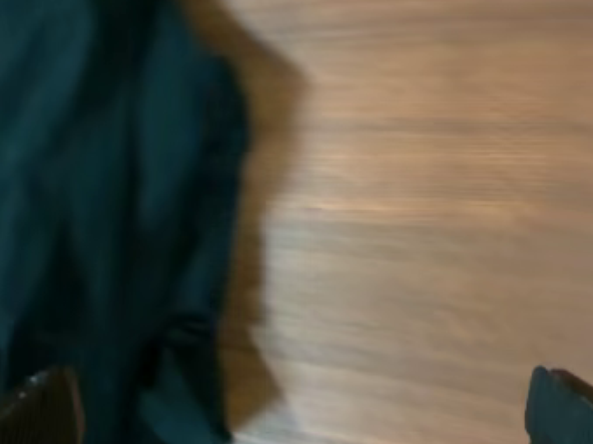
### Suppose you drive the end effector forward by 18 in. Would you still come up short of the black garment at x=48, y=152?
No.

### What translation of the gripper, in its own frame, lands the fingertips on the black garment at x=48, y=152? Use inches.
Left 5.7 in; down 1.5 in; forward 8.3 in.

